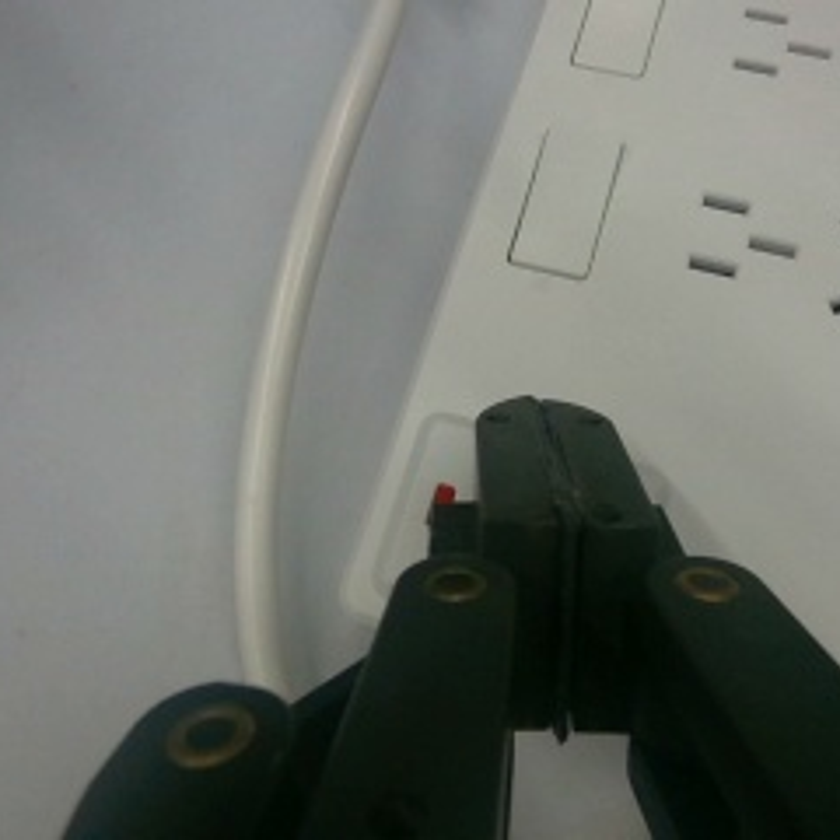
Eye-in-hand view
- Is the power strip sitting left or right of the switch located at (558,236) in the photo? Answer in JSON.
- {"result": "right"}
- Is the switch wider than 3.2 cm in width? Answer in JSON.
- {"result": false}
